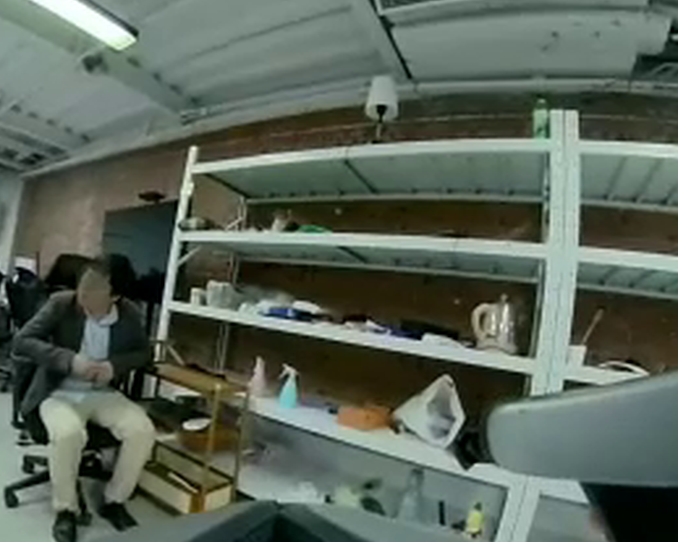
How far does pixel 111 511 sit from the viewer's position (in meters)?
1.34

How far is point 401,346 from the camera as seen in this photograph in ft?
5.04

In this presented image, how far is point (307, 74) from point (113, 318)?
2.25 m

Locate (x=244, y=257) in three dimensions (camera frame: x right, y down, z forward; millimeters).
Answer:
(-637, -95, 2645)

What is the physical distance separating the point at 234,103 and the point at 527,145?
7.213 feet

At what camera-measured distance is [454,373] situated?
2012 millimetres

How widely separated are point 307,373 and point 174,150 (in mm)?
2322

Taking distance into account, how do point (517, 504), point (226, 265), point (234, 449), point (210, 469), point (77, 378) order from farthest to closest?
point (226, 265), point (234, 449), point (210, 469), point (77, 378), point (517, 504)

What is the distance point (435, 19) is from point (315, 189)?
1.14 meters

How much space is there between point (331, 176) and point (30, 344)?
1.64 m

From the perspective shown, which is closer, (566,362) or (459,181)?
(566,362)

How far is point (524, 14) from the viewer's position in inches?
63.81

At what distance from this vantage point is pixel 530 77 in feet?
6.72

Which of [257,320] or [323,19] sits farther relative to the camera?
[323,19]

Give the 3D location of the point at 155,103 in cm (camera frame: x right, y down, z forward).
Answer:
(-147.1, -142.5, 295.8)

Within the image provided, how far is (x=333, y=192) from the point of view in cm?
239.8

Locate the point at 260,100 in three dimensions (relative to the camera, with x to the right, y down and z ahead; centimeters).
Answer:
(-54.2, -124.8, 275.1)

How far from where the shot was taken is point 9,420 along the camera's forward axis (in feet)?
6.57

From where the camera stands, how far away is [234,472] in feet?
5.65

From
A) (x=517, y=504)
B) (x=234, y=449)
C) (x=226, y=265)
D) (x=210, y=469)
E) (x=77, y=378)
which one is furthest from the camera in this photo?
(x=226, y=265)

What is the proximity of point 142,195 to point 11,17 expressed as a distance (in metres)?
1.52

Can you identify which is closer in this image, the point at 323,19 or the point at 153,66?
the point at 323,19

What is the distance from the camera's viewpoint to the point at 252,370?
8.297ft
